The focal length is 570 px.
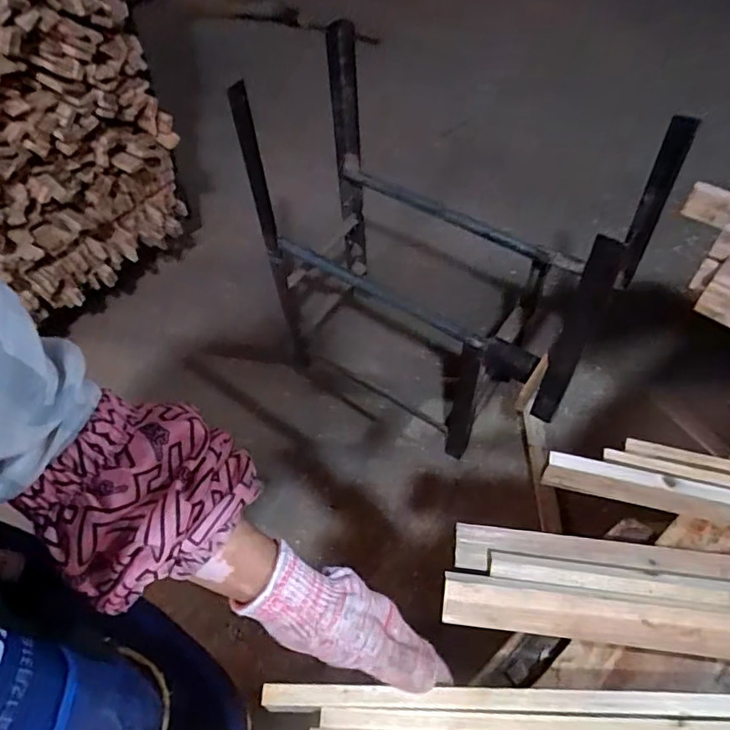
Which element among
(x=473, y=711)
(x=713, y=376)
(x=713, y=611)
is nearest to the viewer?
(x=473, y=711)

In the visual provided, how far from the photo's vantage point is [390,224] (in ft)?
5.58

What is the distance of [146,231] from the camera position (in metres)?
1.44

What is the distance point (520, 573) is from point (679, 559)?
14.2 centimetres

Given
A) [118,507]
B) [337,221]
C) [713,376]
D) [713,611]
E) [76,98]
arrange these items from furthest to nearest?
1. [337,221]
2. [713,376]
3. [76,98]
4. [713,611]
5. [118,507]

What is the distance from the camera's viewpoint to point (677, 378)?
53.79 inches

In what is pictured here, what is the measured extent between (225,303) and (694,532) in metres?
1.31

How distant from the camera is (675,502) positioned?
20.15 inches

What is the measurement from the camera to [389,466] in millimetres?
1319

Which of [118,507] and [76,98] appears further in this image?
[76,98]

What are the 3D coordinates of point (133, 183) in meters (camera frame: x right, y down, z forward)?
(-0.541, -0.422, 1.323)

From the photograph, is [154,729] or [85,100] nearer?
[154,729]

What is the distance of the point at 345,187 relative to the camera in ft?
4.14

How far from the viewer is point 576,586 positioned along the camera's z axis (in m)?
0.46

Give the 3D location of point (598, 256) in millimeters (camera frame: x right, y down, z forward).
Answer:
(304, -140, 747)

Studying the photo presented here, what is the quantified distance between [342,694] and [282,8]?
6.576 feet

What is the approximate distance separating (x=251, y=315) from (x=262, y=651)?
0.84 metres

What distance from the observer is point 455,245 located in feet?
5.43

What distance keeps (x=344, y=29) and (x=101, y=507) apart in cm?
103.9

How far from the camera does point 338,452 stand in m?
1.34

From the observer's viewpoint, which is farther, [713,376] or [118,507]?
[713,376]

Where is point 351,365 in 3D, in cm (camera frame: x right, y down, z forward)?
(-3.5, 0.3, 145.0)

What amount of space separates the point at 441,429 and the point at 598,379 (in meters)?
0.43
